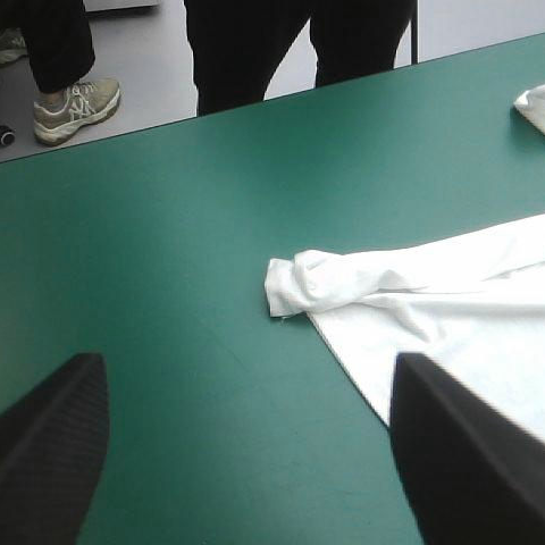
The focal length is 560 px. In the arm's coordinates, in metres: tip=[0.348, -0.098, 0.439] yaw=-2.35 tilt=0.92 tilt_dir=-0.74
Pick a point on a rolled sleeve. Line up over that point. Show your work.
Rolled sleeve: at (302, 284)
Spot straight below the gripper: (283, 535)
Offset right in the image ≈ 0.030 m
Offset up in the image ≈ 0.202 m
Image right, in the arm's axes = (cos(yaw), sin(yaw)) = (cos(-2.35), sin(-2.35)) = (-0.703, -0.711)
Image up, in the arm's axes = (-sin(yaw), cos(yaw)) = (0.711, -0.703)
Move = offset right × image right + offset up × image up = 0.030 × (-0.703, -0.711) + 0.202 × (0.711, -0.703) = (0.123, -0.163) m
Goal = tip + move = (0.348, -0.098) + (0.123, -0.163) = (0.471, -0.261) m
Length of the move = √(0.123² + (-0.163)²) = 0.204 m
Lined up already (within 0.02 m)? 0.204 ≥ 0.02, so no
